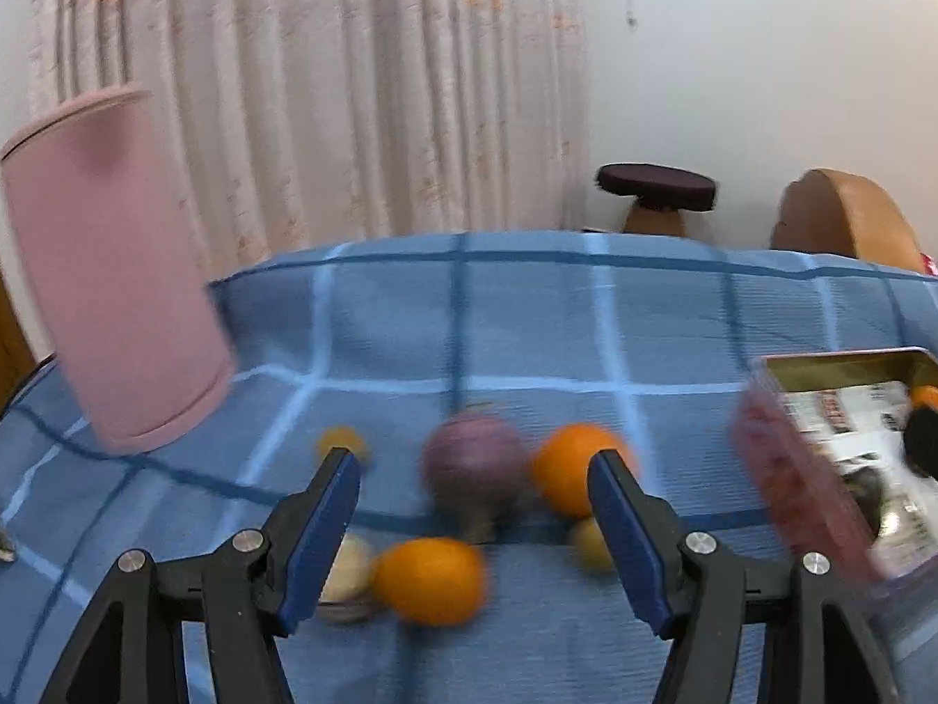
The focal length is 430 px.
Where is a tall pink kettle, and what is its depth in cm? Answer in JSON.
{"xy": [127, 313], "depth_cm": 19.6}
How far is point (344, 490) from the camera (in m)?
0.10
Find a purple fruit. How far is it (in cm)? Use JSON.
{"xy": [475, 457], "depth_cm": 16.5}
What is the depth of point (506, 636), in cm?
13.6
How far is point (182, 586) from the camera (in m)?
0.06
